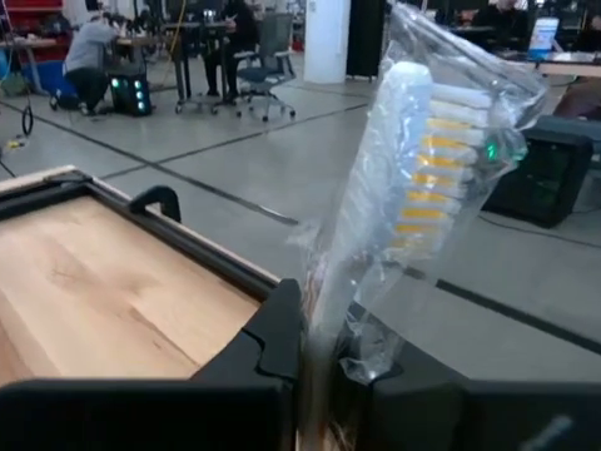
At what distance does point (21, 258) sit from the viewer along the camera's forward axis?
472 mm

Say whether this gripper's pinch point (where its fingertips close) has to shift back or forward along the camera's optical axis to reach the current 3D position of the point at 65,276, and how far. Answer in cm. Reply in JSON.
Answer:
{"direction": "forward", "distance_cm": 33.4}

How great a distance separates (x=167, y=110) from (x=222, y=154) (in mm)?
1883

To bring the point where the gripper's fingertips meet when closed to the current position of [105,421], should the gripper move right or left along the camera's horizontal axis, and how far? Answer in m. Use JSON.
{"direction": "left", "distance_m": 0.018}

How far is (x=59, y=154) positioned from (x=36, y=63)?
2731 mm

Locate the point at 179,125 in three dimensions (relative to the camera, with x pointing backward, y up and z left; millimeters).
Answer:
(-4307, 1078, 1313)

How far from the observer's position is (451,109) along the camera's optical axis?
6.7cm

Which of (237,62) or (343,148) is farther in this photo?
(237,62)

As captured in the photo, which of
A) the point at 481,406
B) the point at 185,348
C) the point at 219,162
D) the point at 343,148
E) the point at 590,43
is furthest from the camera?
the point at 343,148

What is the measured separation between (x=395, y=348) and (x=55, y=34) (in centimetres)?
644.1

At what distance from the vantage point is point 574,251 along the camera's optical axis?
2.280 m

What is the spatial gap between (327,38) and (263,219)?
450.2cm

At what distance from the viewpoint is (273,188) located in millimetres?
2909

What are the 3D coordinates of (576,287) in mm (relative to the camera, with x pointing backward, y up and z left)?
(-1978, -287, -1269)

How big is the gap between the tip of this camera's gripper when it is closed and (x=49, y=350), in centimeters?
34.1

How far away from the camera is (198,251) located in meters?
0.478

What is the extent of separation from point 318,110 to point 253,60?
98.1 cm

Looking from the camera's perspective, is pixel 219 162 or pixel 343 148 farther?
pixel 343 148

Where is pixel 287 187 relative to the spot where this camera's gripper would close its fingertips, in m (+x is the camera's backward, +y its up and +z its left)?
(-2.829, 0.294, 0.103)

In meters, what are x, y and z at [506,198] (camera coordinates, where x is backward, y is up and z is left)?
(-2.618, 0.166, -1.265)

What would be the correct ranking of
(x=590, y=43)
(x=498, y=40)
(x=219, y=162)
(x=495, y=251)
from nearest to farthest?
(x=495, y=251)
(x=590, y=43)
(x=498, y=40)
(x=219, y=162)

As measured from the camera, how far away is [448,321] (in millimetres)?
1732

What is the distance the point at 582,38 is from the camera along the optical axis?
2.587 meters

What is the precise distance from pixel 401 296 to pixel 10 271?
0.524 m

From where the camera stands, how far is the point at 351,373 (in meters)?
0.068

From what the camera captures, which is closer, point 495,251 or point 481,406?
point 481,406

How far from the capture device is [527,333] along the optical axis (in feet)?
5.523
